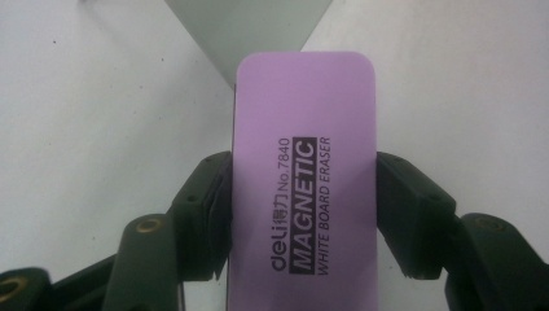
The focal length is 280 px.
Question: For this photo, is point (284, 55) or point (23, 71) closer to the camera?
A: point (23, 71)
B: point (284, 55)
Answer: B: point (284, 55)

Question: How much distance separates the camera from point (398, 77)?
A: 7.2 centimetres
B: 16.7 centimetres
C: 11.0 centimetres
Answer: B: 16.7 centimetres

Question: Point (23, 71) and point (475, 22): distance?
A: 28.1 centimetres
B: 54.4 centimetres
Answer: A: 28.1 centimetres

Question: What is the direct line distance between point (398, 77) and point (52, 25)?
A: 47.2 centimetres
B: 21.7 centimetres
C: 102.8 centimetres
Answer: B: 21.7 centimetres

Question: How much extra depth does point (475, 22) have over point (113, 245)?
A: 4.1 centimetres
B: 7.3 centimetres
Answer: A: 4.1 centimetres

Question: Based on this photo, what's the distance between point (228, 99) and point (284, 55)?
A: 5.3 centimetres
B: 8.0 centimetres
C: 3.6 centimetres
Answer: B: 8.0 centimetres

